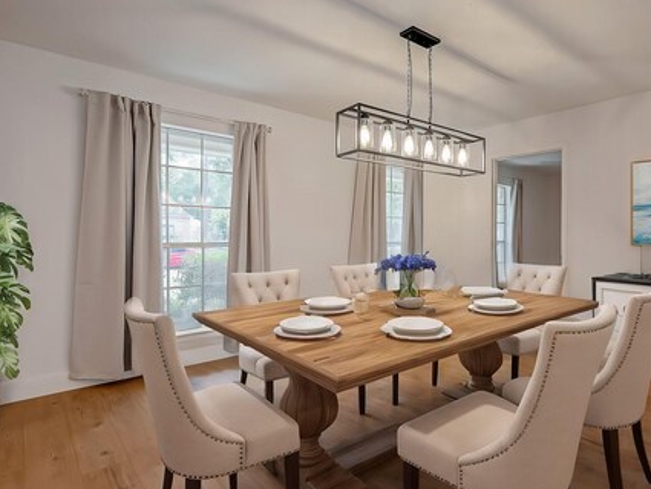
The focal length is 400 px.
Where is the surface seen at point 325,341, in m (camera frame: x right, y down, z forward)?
(0.01, 0.40, 1.71)

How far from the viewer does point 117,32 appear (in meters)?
2.89

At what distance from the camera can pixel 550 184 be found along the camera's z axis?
6.88 meters

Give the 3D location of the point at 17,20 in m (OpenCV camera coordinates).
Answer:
(-1.91, -1.42, 2.84)

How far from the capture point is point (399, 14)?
229 cm

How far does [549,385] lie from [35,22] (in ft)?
11.6

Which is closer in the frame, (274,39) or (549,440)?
(549,440)

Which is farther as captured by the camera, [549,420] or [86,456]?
[86,456]

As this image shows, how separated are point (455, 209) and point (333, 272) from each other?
261 cm

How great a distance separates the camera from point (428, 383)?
3.13 metres

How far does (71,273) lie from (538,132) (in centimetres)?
458

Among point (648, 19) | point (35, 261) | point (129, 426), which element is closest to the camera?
point (648, 19)

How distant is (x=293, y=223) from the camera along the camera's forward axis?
450cm

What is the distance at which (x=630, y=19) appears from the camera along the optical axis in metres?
2.13

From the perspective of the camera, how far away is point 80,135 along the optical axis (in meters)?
3.48

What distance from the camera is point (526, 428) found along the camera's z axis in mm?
1139

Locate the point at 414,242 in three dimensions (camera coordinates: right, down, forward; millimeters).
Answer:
(1273, -24, 5487)

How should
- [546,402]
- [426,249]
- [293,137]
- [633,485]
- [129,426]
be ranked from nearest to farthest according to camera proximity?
[546,402], [633,485], [129,426], [293,137], [426,249]

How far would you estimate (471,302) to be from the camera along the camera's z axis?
237 centimetres

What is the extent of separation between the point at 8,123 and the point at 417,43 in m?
2.96

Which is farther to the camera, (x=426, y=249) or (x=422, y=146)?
(x=426, y=249)

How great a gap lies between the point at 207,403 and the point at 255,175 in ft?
8.78

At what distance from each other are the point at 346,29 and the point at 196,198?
2269 millimetres
